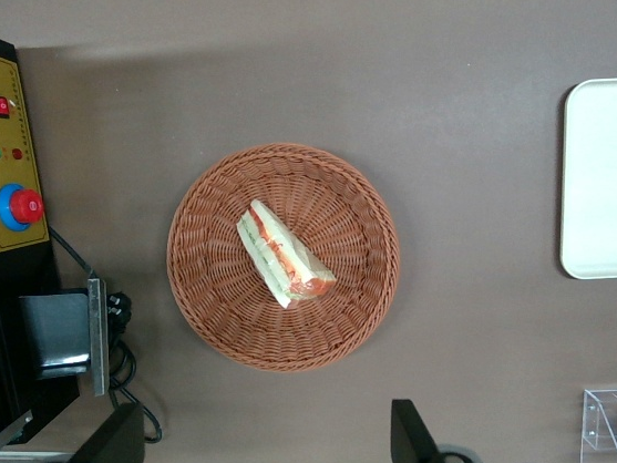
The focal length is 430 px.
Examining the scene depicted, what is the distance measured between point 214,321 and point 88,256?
0.20m

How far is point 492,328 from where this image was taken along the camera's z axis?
589 mm

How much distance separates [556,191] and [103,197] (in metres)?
0.61

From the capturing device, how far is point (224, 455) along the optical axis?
2.063ft

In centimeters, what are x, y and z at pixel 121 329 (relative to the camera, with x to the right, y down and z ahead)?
(-24.8, 13.0, 57.9)

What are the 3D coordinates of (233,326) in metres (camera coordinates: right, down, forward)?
(-0.099, 0.125, 0.573)

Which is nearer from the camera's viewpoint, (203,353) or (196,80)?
(196,80)

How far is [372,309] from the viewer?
541mm

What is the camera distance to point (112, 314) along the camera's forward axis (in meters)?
0.56

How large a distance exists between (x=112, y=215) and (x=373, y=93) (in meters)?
0.39

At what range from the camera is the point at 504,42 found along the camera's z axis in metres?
0.55

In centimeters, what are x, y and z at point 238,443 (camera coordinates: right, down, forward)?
(-10.1, 30.9, 62.6)

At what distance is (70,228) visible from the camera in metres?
0.60

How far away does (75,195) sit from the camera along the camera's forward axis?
23.46 inches

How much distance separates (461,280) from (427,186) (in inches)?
5.48

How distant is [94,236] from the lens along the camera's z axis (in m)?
0.60

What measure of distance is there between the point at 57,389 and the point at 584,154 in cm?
76.4

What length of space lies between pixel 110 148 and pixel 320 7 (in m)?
0.34

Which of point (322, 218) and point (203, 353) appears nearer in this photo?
point (322, 218)

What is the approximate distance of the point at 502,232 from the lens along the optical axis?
1.884 ft
